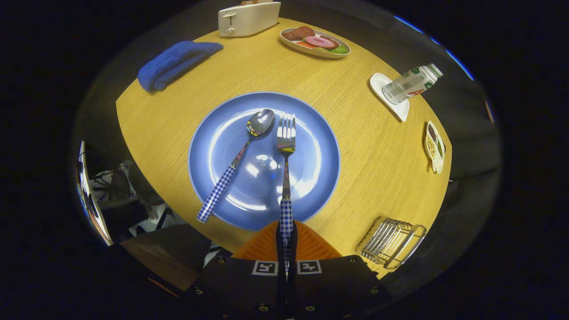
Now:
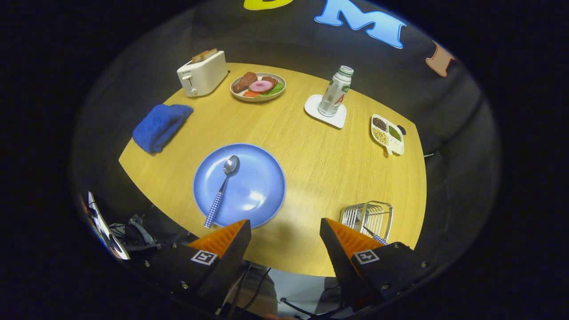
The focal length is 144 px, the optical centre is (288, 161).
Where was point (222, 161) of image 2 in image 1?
[247, 114]
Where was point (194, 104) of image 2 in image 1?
[226, 43]
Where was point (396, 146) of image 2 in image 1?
[437, 163]
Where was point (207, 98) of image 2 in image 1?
[245, 39]
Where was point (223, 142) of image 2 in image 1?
[254, 88]
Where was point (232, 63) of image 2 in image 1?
[283, 18]
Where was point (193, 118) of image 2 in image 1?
[220, 55]
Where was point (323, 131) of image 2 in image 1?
[385, 117]
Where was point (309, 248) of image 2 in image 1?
hidden
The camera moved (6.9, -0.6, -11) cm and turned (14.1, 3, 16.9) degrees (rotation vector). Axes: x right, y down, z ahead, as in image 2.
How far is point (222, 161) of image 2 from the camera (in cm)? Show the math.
Match in image 1: (247, 114)
Lens distortion: too large to triangulate
Depth by eye ~ 30.8 cm
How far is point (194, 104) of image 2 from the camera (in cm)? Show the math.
Match in image 1: (226, 43)
Lens distortion: too large to triangulate
Depth by eye ~ 40.0 cm
